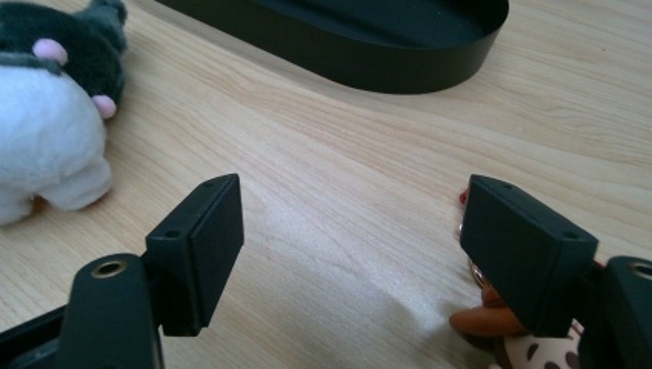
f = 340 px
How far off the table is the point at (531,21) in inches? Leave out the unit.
0.0
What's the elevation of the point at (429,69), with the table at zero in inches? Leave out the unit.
0.7
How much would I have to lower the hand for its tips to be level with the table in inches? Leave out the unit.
1.2
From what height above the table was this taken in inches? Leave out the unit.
4.8
